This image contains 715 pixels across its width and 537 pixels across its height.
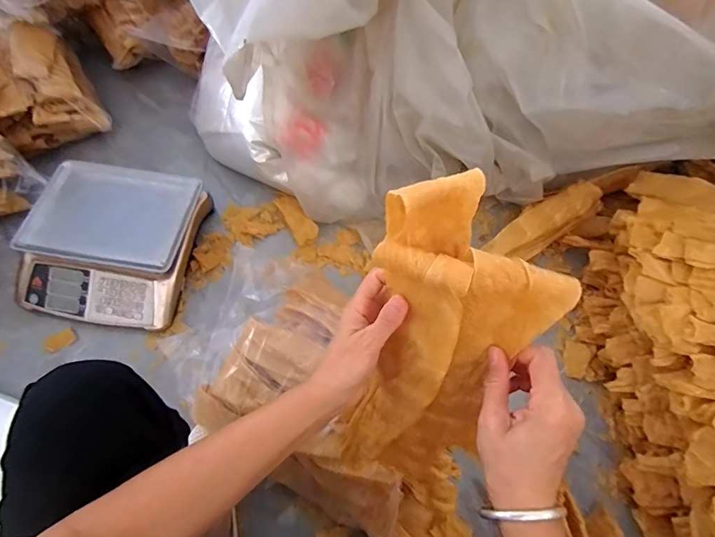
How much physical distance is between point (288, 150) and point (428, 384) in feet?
2.10

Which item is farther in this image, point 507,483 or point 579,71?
point 579,71

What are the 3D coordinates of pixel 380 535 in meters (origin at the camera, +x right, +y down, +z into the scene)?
(0.032, 0.390, 0.595)

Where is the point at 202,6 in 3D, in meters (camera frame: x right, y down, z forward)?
(-0.283, -0.472, 0.723)

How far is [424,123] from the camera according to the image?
2.769 feet

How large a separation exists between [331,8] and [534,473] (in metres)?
0.72

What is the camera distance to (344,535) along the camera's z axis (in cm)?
67.3

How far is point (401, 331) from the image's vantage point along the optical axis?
36.6 cm

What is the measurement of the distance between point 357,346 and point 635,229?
63.5cm

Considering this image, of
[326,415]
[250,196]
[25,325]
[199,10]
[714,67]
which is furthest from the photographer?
[250,196]

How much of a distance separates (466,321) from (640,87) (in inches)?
24.35

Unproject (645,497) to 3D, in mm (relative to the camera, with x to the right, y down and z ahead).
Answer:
(461, 369, 677)

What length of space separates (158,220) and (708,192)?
1.10 m

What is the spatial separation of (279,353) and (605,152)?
28.88 inches

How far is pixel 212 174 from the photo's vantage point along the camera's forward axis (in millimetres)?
1086

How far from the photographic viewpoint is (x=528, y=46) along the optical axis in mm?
760

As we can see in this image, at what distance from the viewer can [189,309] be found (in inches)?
35.11

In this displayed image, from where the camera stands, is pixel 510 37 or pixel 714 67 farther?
pixel 510 37

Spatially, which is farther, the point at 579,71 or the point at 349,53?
the point at 349,53

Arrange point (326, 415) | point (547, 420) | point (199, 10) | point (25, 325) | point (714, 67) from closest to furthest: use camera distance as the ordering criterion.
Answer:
point (547, 420) → point (326, 415) → point (714, 67) → point (199, 10) → point (25, 325)

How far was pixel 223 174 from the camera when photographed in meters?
1.07

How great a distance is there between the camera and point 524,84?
2.582ft

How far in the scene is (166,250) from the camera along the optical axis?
824 mm
